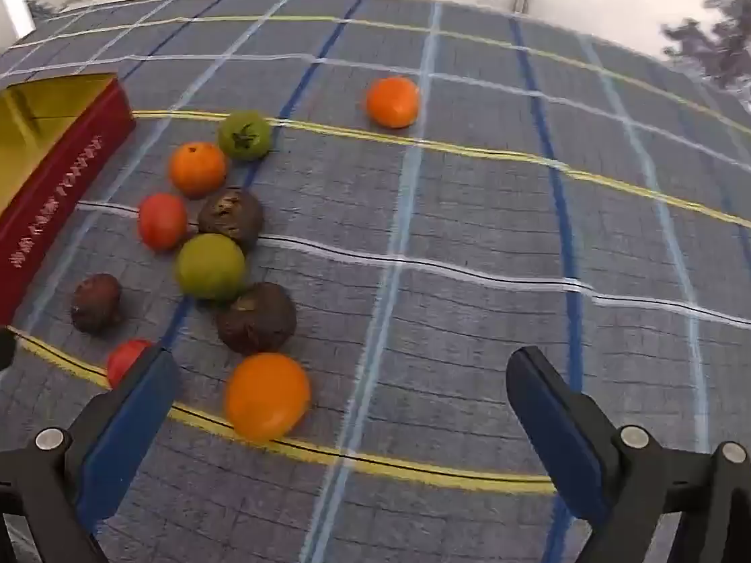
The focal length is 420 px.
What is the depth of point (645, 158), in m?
0.292
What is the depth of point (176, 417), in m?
0.173
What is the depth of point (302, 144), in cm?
29.4
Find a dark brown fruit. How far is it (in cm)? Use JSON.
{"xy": [260, 321], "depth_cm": 17.9}
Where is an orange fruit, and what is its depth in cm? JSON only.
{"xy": [267, 394], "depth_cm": 15.7}
